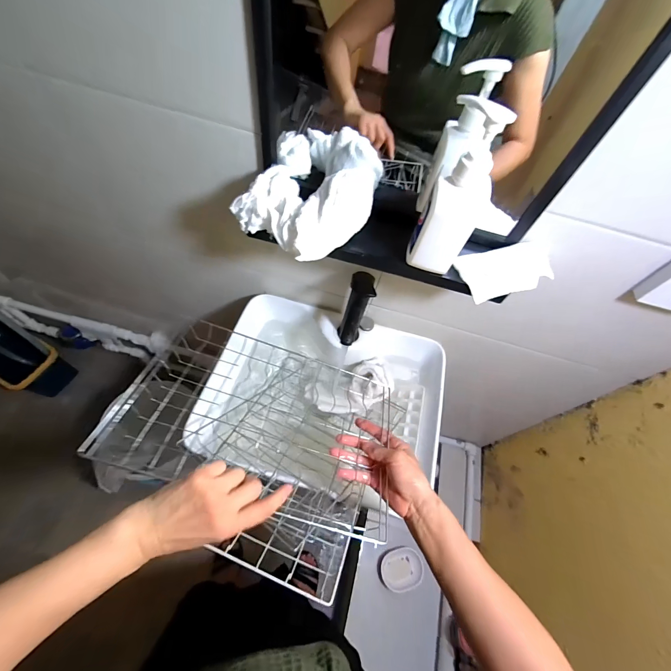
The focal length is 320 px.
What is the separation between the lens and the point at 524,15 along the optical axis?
2.204 feet

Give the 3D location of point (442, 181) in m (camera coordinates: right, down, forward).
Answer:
(0.122, -0.174, 0.363)

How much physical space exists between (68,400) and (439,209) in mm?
1596

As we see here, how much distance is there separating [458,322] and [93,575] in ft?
3.91

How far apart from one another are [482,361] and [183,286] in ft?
3.41

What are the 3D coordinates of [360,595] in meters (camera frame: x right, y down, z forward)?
(0.081, 0.829, 1.020)

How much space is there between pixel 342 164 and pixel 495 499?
3.628 ft

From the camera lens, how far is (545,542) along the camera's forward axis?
0.82 m

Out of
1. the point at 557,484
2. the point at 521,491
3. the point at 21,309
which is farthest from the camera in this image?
the point at 21,309

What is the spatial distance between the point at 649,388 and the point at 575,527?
366 mm

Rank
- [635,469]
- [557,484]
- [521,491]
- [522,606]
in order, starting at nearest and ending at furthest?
[522,606], [635,469], [557,484], [521,491]

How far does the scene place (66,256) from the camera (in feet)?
4.71

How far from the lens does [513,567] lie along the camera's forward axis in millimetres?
899

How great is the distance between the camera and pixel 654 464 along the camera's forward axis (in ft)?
1.96

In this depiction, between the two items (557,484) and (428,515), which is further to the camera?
(557,484)

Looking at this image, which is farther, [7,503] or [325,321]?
[7,503]

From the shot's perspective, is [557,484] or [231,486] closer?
[231,486]

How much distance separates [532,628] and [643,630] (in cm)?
49.3

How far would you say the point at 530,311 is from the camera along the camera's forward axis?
102.3 cm

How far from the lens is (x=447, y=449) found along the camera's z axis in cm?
120.7

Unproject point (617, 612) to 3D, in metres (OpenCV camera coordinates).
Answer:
(0.559, 0.549, 0.632)

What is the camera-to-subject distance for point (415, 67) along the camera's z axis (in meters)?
0.82

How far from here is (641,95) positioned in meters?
0.53
